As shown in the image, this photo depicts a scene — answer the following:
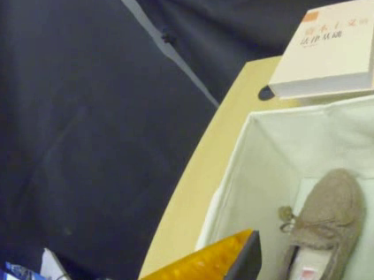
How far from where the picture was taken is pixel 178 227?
0.534m

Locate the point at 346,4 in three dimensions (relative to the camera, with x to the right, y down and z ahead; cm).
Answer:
(30.6, -33.8, 48.5)

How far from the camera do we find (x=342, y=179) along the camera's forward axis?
12.75 inches

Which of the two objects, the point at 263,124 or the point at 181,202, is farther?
the point at 181,202

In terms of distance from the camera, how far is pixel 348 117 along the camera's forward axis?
25.2 cm

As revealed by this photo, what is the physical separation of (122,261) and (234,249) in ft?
3.173

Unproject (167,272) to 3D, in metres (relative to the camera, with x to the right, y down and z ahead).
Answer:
(-0.015, 0.065, 0.118)

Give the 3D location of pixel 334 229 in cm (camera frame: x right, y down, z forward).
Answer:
(16.1, 12.4, 29.1)

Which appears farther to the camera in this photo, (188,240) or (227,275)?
(188,240)

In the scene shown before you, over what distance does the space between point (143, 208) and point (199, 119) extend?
40.6 centimetres

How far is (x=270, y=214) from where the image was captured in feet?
1.085

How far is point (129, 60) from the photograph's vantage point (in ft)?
3.050

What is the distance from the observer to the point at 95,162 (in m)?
0.924

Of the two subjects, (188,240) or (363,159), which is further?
(188,240)

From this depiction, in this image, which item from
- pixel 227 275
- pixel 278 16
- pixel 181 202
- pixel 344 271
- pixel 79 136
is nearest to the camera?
pixel 227 275

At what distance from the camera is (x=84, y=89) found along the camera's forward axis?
888 millimetres

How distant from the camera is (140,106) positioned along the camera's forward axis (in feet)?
3.157

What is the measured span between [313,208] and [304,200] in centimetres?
5.5

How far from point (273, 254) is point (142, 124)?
72.7cm

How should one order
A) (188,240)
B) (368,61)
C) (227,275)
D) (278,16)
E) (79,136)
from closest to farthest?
1. (227,275)
2. (368,61)
3. (188,240)
4. (278,16)
5. (79,136)

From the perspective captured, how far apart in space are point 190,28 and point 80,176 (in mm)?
640

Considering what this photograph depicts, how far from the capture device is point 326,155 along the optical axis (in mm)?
323

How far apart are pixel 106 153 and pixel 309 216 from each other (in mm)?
745
